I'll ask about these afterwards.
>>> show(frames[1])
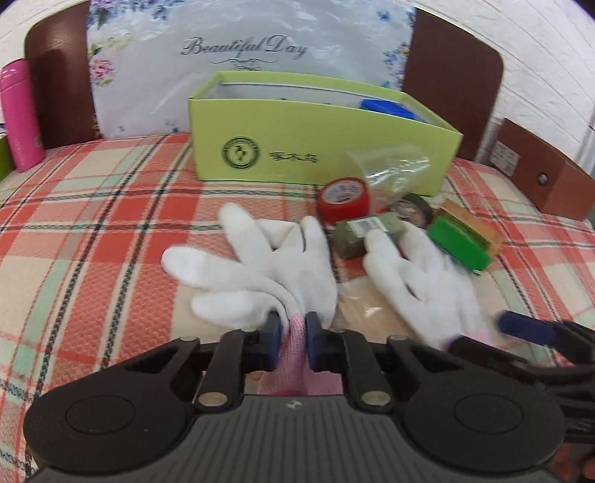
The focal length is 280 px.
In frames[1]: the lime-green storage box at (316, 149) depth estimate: 9.8 inches
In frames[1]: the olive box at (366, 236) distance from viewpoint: 7.9 inches
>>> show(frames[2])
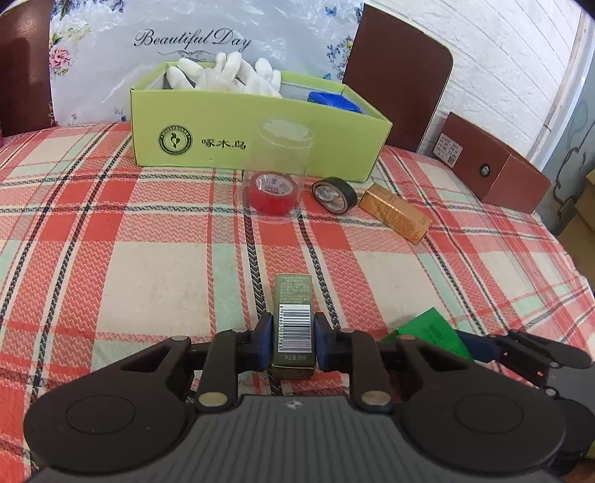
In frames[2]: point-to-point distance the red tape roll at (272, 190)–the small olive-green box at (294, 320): 5.2 inches
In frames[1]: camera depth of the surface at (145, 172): 10.5 inches
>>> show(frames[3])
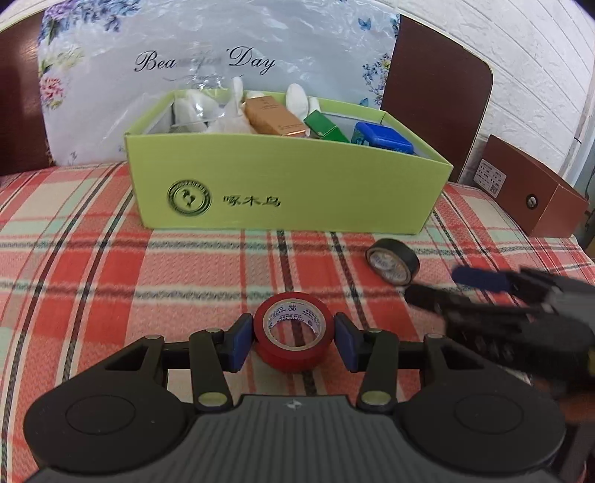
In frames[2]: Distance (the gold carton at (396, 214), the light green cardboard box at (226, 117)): 7.9 inches
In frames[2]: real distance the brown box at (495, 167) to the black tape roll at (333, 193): 13.7 inches
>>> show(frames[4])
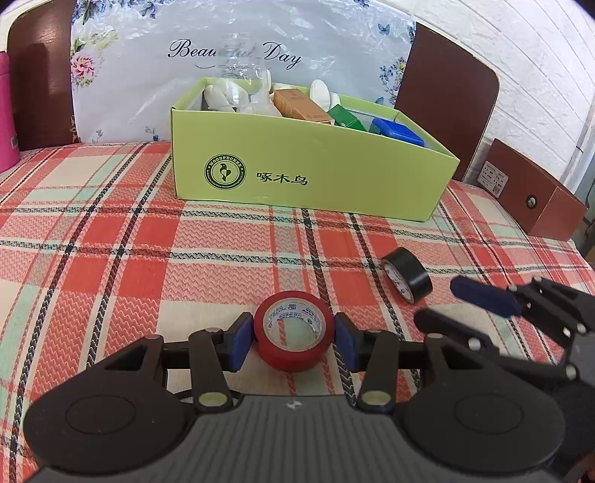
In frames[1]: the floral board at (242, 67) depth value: 12.5 inches
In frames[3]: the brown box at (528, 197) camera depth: 13.1 inches
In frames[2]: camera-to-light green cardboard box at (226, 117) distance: 9.4 inches
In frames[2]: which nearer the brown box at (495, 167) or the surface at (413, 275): the surface at (413, 275)
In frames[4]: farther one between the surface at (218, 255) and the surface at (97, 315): the surface at (218, 255)
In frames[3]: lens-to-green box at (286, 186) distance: 8.3 inches
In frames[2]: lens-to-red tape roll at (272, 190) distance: 9.3 inches
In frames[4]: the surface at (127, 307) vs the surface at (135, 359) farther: the surface at (127, 307)
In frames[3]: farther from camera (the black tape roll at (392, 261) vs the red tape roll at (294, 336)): the black tape roll
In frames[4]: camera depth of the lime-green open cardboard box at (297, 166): 9.1 inches
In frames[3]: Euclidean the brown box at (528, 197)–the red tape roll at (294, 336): 17.8 inches
